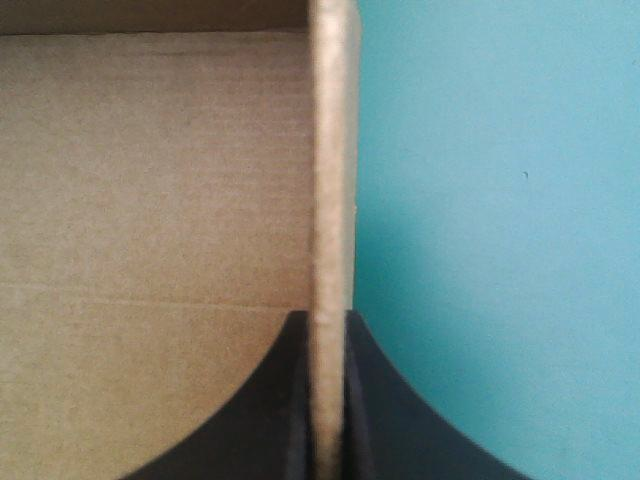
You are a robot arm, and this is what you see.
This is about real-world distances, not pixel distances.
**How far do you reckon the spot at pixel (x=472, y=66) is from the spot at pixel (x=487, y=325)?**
158 millimeters

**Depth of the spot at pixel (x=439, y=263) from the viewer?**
288 millimeters

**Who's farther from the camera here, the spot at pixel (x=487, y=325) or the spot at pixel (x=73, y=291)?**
the spot at pixel (x=487, y=325)

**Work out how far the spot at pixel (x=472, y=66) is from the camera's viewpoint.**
310 millimeters

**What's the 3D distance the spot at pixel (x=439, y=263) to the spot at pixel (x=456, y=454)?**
228 millimeters

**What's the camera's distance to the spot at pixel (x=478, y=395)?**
267 millimeters

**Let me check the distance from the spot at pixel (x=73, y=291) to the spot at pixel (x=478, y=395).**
207 millimeters

